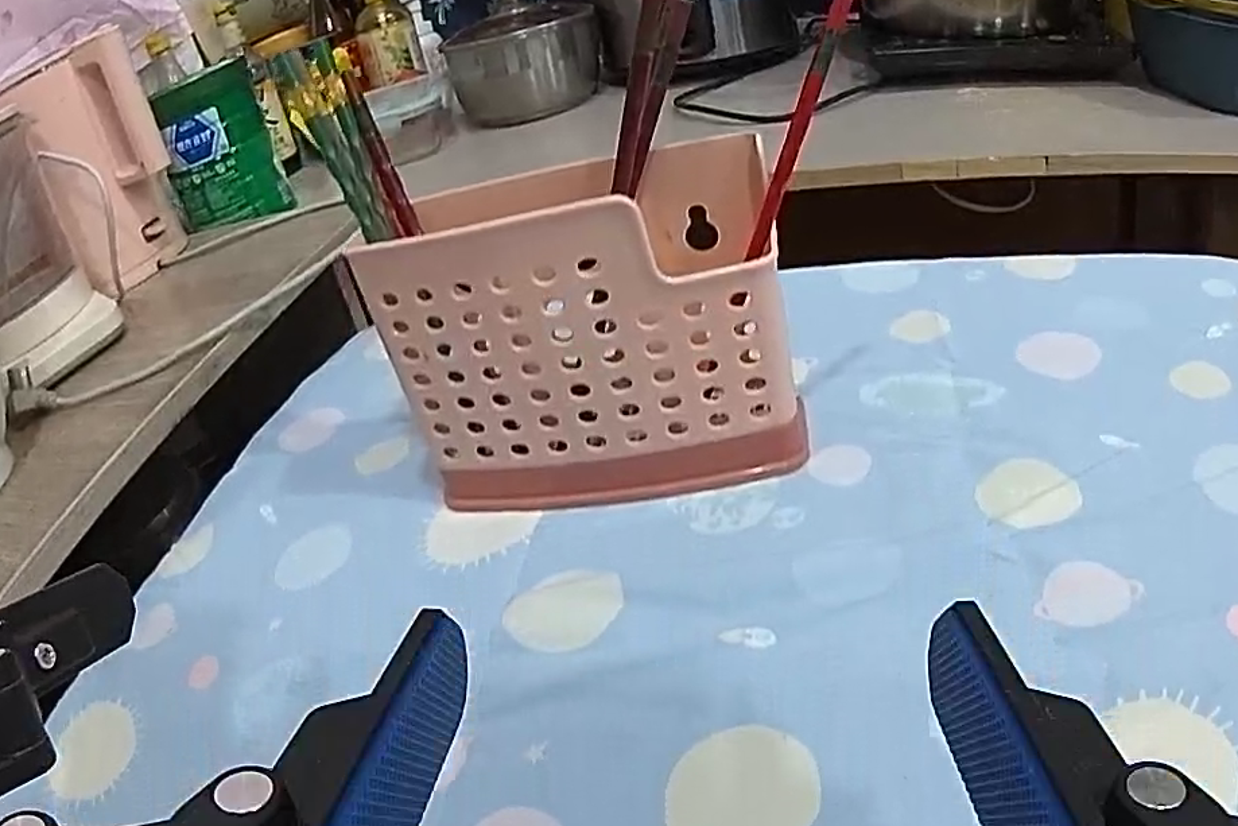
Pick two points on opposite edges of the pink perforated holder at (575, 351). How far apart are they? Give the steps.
True size ≈ 15.7 cm
Edge pixels: (548, 170), (610, 500)
Size in pixels = sqrt((610 - 548)^2 + (500 - 170)^2) = 336 px
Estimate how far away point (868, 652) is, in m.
0.293
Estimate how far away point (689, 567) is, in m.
0.347
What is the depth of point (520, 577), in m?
0.361
